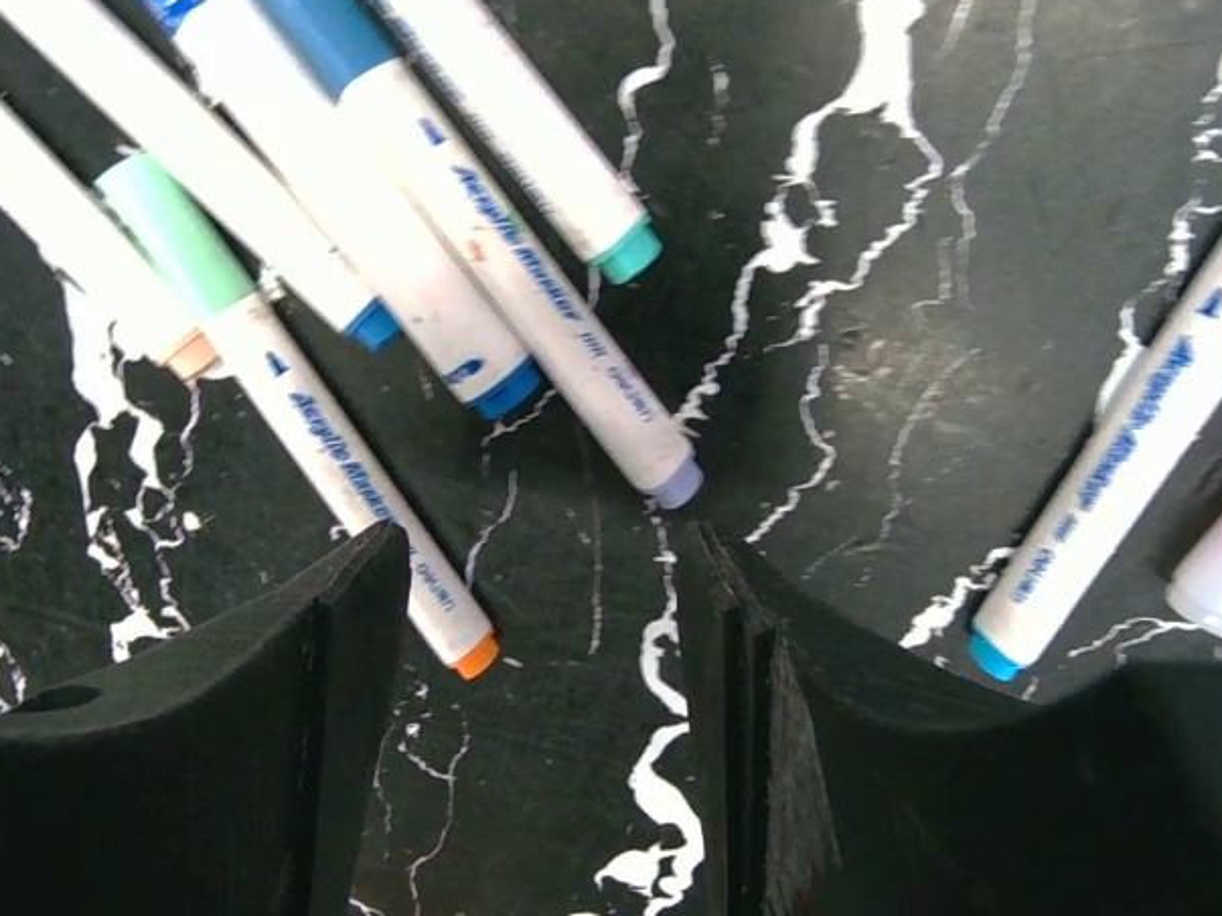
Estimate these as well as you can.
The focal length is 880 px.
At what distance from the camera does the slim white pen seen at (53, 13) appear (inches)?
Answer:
5.7 inches.
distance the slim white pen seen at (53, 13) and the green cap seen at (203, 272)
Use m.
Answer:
0.047 meters.
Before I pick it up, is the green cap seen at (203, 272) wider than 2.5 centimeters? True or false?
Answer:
False.
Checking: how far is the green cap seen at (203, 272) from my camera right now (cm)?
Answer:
16.4 centimeters.
